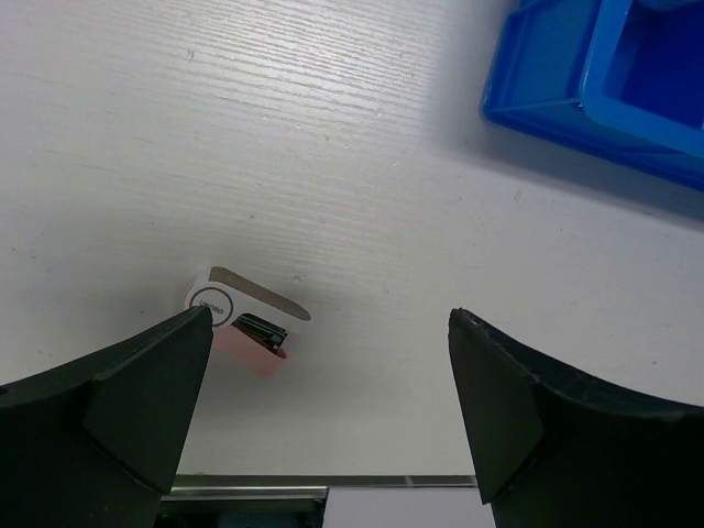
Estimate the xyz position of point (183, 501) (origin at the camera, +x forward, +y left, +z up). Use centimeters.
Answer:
(26.6, 10.0, -14.5)

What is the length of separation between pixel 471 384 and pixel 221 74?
18.2 centimetres

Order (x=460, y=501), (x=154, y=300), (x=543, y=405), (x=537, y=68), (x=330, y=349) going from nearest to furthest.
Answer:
(x=543, y=405) → (x=537, y=68) → (x=154, y=300) → (x=330, y=349) → (x=460, y=501)

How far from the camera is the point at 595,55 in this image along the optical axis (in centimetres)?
16.2

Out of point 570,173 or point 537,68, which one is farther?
point 570,173

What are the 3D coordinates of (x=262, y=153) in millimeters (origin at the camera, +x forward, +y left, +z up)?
(223, 42, 59)

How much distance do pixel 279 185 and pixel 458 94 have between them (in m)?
0.111

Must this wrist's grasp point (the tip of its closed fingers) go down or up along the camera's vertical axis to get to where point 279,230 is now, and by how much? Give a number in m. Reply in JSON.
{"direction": "up", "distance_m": 0.037}

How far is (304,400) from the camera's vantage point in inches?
10.56

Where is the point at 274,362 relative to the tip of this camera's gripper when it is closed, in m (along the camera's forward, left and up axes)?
(0.084, 0.032, -0.034)

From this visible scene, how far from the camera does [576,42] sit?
17.4cm

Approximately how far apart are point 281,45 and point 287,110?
31 mm

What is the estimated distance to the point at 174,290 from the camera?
0.762 ft

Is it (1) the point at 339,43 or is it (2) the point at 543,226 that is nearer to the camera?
(1) the point at 339,43

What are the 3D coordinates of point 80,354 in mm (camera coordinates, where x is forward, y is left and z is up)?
(230, 141, -47)

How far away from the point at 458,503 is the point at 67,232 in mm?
310

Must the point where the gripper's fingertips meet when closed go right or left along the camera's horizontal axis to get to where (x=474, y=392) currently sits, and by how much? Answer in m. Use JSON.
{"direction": "right", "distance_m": 0.041}

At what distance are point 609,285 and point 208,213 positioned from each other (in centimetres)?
26.8

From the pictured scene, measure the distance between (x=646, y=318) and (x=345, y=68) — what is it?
0.276 m

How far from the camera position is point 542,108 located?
7.72 inches

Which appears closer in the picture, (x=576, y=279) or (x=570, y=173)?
(x=570, y=173)

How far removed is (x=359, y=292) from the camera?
256 mm

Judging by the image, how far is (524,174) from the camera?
0.260 m

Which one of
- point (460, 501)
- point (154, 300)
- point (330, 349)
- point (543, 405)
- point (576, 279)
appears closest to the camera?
point (543, 405)

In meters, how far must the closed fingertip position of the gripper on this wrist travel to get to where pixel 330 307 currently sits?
0.106

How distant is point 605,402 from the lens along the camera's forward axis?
6.9 cm

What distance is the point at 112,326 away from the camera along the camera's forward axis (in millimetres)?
230
